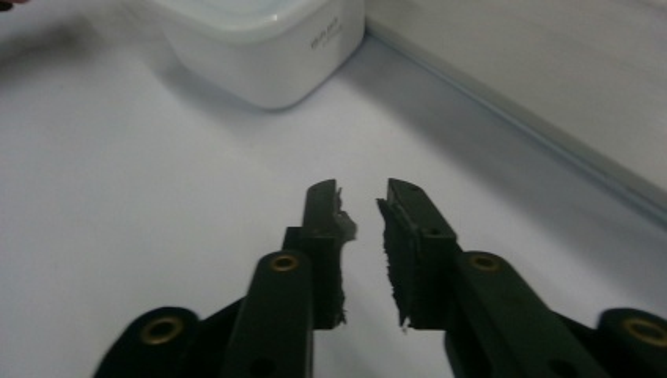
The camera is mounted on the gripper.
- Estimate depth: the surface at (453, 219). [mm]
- ~172 mm
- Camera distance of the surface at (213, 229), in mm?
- ~184 mm
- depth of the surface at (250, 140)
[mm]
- ~214 mm
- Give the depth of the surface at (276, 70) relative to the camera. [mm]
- ~197 mm
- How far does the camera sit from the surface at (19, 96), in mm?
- ~262 mm
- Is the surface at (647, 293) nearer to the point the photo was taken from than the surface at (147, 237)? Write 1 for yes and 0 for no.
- 1
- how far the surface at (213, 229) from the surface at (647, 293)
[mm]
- ~203 mm
